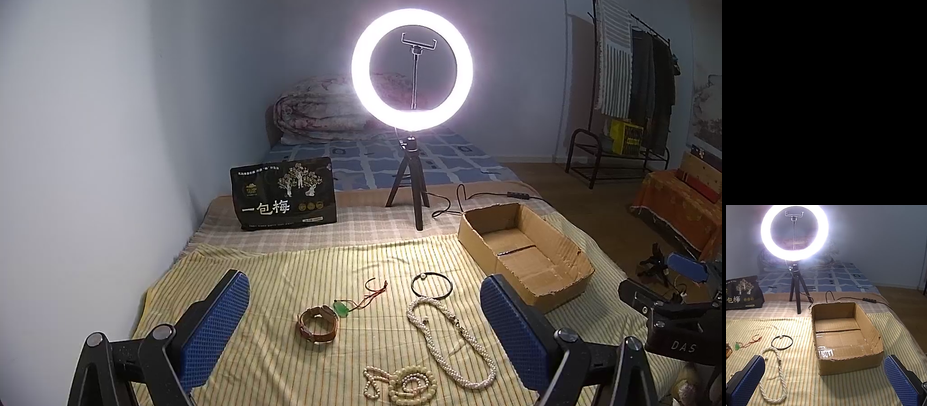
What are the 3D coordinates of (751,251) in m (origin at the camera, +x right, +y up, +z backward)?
(-0.683, 0.506, -1.115)

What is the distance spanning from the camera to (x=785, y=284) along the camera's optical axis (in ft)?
3.110

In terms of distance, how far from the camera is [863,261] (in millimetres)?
1782

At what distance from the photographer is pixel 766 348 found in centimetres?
38.0

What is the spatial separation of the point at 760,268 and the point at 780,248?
902 mm

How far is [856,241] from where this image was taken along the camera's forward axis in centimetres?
165.8

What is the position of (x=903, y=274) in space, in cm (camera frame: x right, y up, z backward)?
(113.3, 47.8, -184.5)

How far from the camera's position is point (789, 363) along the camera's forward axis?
1.134ft

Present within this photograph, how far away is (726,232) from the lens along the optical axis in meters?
0.685

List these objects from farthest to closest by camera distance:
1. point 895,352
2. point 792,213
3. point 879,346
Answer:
1. point 792,213
2. point 895,352
3. point 879,346

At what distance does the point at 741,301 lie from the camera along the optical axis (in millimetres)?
592

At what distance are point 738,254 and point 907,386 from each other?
1197 millimetres

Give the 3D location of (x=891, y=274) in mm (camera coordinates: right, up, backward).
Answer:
(931, 458, -1860)

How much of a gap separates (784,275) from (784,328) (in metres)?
0.776

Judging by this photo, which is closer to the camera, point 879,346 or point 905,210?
point 879,346

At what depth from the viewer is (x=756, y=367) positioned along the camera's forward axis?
8.6 centimetres

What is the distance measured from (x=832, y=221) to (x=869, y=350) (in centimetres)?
163.9

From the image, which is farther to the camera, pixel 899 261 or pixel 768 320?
pixel 899 261

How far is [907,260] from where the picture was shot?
68.50 inches

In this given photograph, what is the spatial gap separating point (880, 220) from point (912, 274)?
929 millimetres

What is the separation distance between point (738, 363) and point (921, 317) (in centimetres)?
152.1

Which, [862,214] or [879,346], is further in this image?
[862,214]

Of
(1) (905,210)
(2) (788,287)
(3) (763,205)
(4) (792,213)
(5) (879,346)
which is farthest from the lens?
(1) (905,210)
